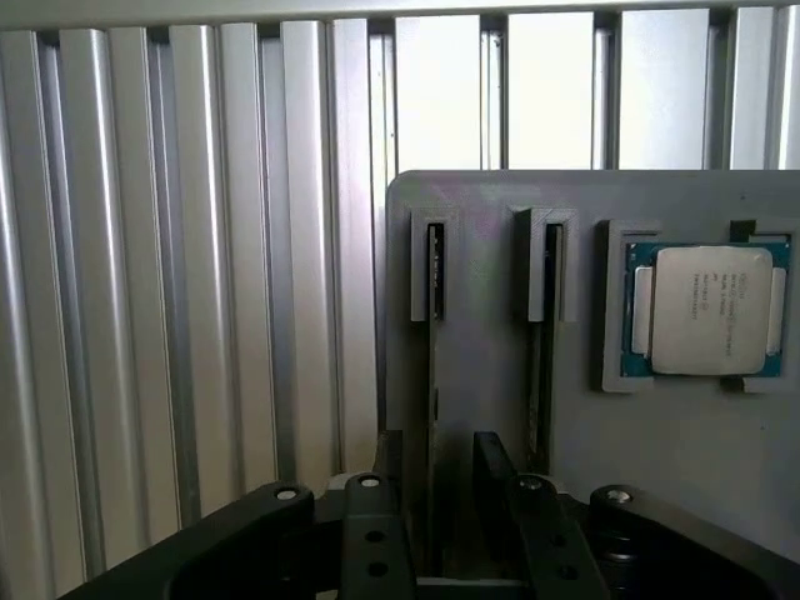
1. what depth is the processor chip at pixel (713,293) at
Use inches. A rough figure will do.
6 in
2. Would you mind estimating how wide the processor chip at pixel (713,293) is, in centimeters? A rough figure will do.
4 cm
